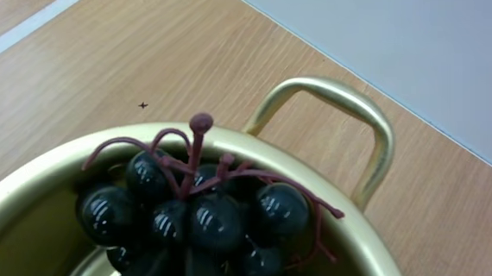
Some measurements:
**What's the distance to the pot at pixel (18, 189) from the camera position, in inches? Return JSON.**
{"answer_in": 4.5}

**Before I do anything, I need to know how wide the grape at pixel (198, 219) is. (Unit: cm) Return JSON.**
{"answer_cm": 1.7}

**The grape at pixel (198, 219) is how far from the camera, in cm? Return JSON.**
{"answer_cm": 10.2}

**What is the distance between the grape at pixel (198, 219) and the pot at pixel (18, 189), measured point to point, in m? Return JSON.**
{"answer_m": 0.065}

